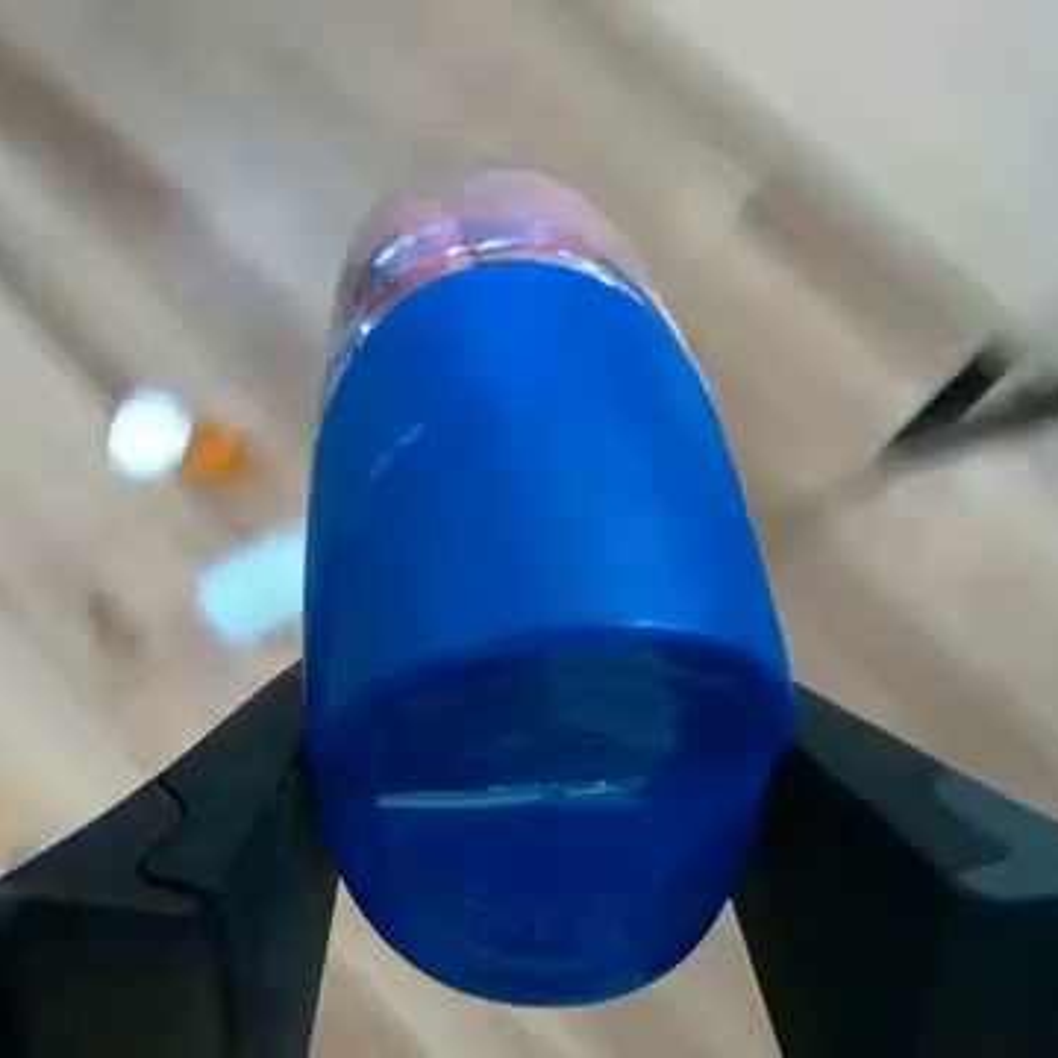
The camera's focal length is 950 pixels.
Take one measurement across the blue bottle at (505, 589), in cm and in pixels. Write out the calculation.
Real span ≈ 3.9 cm
Edge pixels: (307, 589), (768, 589)
Span in pixels = 768 − 307 = 461 px
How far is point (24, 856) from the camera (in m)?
0.412
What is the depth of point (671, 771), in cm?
7.7
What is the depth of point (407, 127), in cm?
38.2
